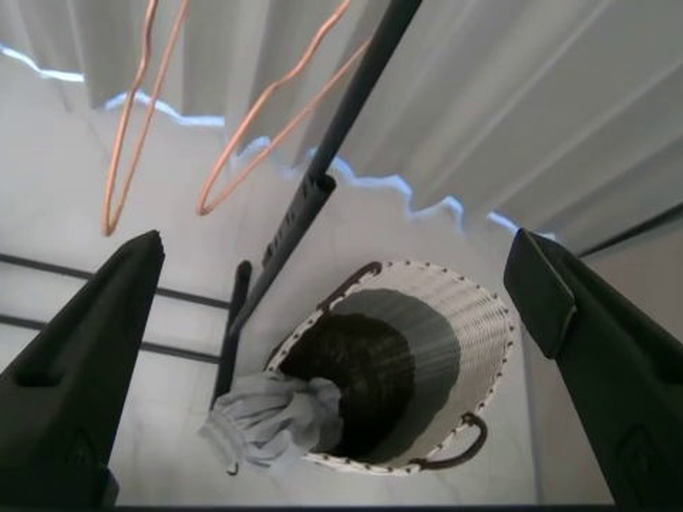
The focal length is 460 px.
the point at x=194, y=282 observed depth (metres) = 1.192
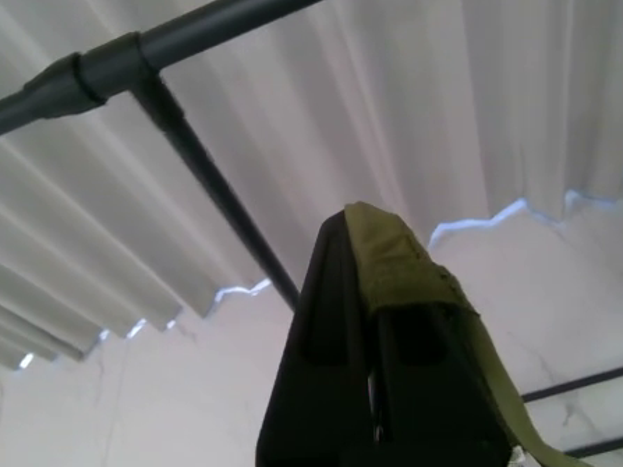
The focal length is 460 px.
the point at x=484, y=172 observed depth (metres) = 1.295
